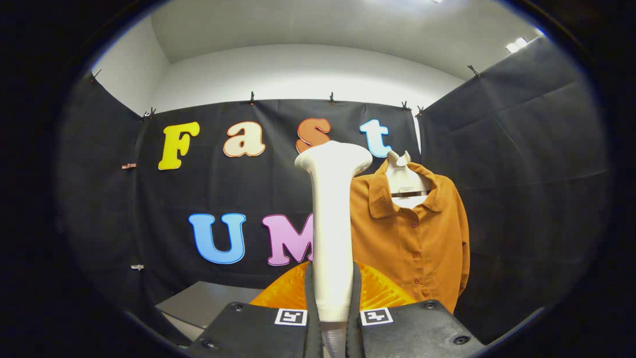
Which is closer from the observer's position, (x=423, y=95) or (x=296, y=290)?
(x=296, y=290)

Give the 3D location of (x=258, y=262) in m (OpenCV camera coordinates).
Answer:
(-0.318, 0.495, 0.861)

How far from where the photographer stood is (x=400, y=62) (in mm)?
1503

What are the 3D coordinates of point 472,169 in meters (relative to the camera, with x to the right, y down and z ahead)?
(0.810, -0.059, 0.755)

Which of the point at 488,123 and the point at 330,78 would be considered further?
the point at 330,78

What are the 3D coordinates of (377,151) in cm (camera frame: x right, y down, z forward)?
(37.3, -19.6, 112.8)

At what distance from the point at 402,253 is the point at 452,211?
0.219 meters

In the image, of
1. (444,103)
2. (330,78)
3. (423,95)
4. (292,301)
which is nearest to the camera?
(292,301)

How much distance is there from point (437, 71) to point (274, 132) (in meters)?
2.200

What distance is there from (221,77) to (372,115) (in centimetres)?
118.6

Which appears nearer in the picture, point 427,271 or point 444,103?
point 427,271

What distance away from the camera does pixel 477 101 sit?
663 millimetres

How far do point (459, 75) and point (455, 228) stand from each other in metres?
2.599

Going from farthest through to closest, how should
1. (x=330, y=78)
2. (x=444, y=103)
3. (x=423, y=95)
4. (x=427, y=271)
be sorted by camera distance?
(x=423, y=95) > (x=330, y=78) > (x=444, y=103) > (x=427, y=271)

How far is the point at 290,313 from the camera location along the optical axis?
6.2 centimetres

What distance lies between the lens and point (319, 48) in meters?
1.345

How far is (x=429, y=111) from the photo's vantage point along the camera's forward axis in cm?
112.6

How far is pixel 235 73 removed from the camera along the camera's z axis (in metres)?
1.131

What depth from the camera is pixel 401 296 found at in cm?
7.4

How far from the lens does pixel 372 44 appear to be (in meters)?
1.433

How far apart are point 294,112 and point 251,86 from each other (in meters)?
0.439

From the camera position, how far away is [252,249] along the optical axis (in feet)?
2.863

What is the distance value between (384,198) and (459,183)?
75.5cm
